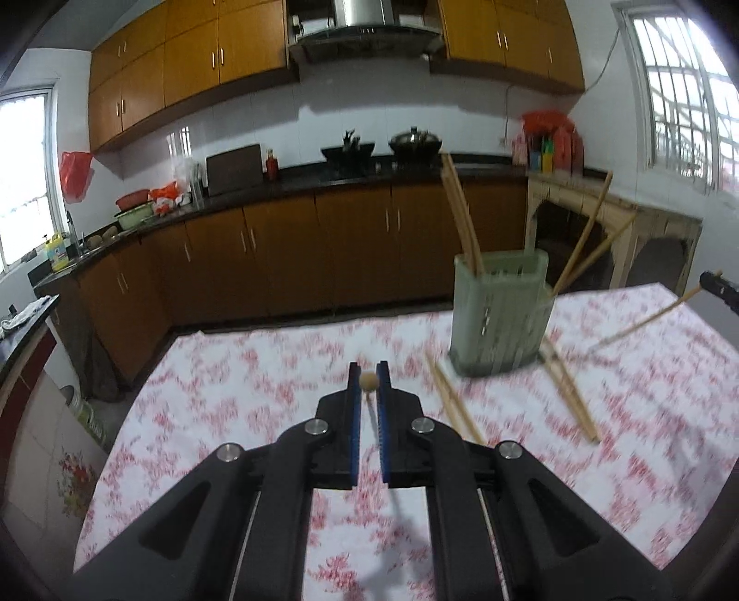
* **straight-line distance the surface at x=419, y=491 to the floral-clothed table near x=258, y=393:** 24 centimeters
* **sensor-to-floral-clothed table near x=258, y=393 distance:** 35 centimeters
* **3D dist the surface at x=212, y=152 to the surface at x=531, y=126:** 234 centimeters
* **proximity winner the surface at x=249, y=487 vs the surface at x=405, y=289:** the surface at x=249, y=487
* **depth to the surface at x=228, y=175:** 165 centimeters
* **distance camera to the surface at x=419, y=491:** 22 centimeters
